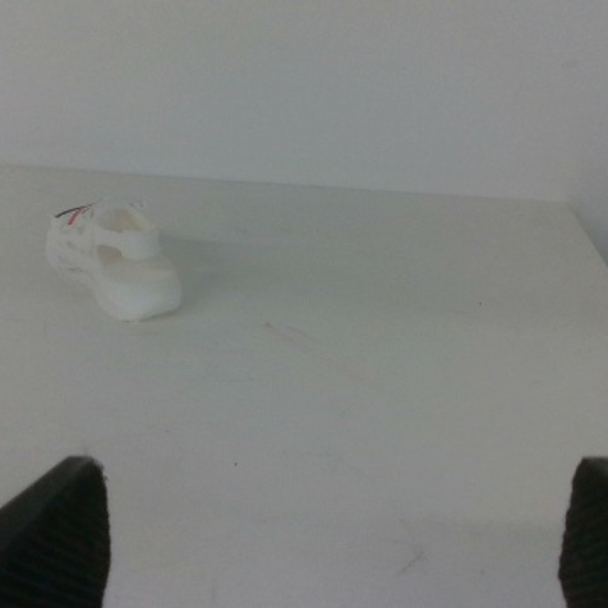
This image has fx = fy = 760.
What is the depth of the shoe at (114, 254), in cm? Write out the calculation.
Real size ≈ 9.2 cm
Edges: (63, 211), (176, 307)
Apparent size = √((176 − 63)² + (307 − 211)²) = 148 px
Distance from the camera = focal length × real size / apparent size = 760 × 9.2 / 148 = 47.2 cm
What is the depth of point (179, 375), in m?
0.400
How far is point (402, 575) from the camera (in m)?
0.296
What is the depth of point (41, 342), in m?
0.420
